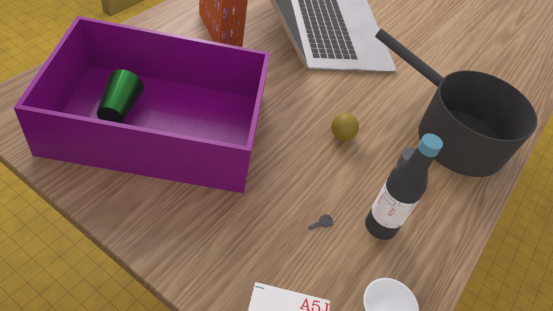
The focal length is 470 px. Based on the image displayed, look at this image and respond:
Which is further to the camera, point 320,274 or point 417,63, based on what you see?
point 417,63

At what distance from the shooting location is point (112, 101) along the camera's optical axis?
85.0 centimetres

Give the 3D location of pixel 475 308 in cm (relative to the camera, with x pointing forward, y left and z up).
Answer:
(145.6, -62.2, -47.7)

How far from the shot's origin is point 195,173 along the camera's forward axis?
0.81 meters

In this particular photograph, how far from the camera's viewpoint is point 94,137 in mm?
768

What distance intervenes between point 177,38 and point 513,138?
72.5cm

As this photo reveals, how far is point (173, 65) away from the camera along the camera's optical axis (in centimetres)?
96.0

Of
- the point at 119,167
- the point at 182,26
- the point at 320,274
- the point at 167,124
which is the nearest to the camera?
the point at 320,274

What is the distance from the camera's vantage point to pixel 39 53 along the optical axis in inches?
74.48

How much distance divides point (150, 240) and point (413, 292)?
0.44 meters

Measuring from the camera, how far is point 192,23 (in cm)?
113.9

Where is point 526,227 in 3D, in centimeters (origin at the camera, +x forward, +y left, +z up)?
(169.2, -90.8, -26.1)

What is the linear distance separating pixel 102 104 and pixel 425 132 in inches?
25.25

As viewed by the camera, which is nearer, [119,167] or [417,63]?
[119,167]

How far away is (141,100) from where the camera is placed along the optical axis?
37.30 inches

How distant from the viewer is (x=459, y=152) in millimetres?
914

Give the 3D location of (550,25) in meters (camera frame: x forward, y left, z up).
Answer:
(1.395, -0.820, 0.388)

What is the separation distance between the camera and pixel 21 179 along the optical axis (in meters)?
0.82

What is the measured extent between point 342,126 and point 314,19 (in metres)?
0.41

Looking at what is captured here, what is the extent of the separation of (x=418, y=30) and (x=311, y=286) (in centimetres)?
82.7

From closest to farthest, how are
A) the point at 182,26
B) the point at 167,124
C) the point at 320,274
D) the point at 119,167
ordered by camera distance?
1. the point at 320,274
2. the point at 119,167
3. the point at 167,124
4. the point at 182,26

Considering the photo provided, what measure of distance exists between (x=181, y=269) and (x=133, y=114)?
34.7 centimetres

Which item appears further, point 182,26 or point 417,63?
point 182,26
